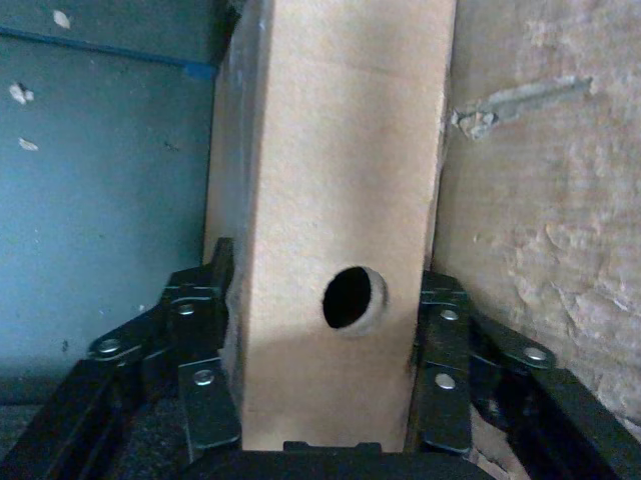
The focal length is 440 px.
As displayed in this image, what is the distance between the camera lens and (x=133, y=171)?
24.4 centimetres

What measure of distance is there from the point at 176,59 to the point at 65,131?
7.3cm

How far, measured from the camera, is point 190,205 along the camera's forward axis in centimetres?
25.8

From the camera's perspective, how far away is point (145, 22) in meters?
0.229

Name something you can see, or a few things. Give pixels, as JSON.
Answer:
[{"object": "box", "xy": [339, 200]}]

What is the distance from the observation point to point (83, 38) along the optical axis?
0.220 m

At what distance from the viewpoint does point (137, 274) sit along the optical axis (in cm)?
25.1

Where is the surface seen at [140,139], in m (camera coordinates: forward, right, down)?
(0.242, -0.103, -0.058)

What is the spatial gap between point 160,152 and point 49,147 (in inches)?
2.30

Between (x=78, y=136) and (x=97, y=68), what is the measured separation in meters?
0.038

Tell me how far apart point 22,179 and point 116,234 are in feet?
0.184

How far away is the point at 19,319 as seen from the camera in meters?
0.230

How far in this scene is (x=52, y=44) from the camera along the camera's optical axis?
8.57 inches

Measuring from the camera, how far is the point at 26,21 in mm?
208

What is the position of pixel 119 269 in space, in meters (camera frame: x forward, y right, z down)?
(0.247, -0.118, 0.017)
